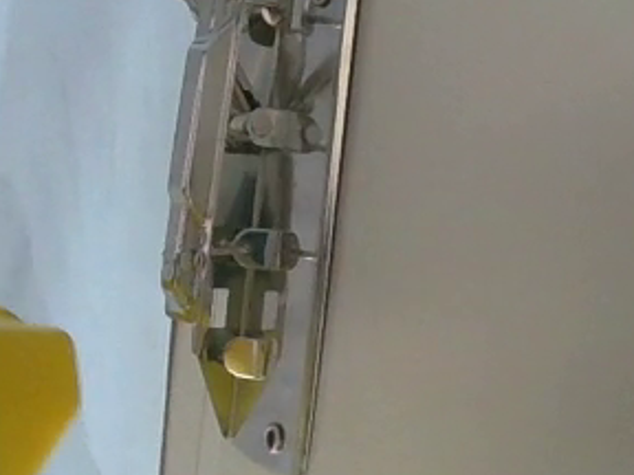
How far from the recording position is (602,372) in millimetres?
106

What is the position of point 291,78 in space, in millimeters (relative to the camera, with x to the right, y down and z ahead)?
(-4, -31, 172)

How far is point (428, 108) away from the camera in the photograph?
5.59 inches

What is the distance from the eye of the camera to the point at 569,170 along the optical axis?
0.114m

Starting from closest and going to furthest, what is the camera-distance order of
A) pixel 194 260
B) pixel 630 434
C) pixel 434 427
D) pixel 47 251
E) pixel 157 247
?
pixel 630 434
pixel 434 427
pixel 194 260
pixel 157 247
pixel 47 251

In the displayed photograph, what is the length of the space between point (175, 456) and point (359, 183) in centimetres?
9.8

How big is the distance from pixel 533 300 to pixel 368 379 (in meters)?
0.041

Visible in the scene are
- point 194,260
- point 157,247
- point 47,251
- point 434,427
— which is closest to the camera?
point 434,427

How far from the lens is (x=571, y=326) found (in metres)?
0.111

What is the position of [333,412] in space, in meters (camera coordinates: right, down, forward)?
(0.003, 0.032, 0.158)

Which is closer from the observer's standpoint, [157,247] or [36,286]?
[157,247]

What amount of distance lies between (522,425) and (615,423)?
1.6 centimetres

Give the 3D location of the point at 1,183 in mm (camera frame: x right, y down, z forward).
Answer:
(-140, -24, 414)

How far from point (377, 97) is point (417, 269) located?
0.034 metres

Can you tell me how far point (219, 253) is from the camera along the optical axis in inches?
6.75

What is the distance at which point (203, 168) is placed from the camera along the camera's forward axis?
0.170m

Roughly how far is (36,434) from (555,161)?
0.089 meters

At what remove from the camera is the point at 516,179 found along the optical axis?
4.83 inches

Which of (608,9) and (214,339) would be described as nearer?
(608,9)

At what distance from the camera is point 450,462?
0.425 ft

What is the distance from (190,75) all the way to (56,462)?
0.578 ft

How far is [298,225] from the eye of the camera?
16.8 cm

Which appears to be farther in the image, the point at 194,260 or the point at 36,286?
the point at 36,286
